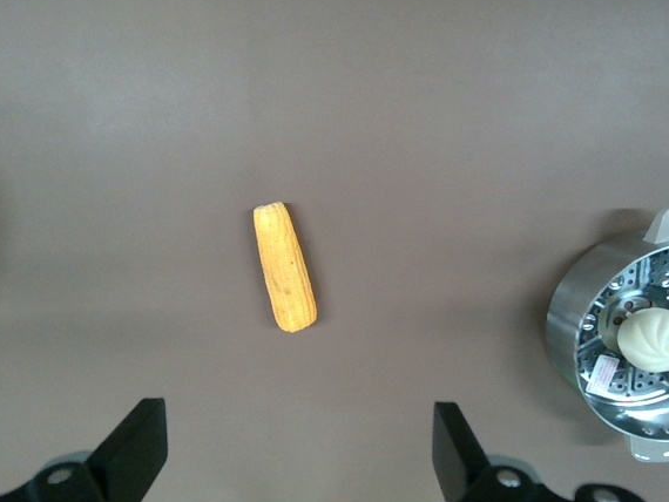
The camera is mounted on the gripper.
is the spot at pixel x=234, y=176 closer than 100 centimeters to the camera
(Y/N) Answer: Y
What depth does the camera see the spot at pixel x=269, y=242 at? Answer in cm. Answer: Somewhere near 51.2 centimeters.
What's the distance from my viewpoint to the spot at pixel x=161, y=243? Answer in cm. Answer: I'd say 56.3 centimeters.
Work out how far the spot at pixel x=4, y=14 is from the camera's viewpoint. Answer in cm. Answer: Roughly 50.6 centimeters from the viewpoint.
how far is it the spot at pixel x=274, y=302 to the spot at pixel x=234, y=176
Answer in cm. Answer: Around 15.7 centimeters.
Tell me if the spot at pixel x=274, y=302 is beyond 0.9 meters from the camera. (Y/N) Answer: N
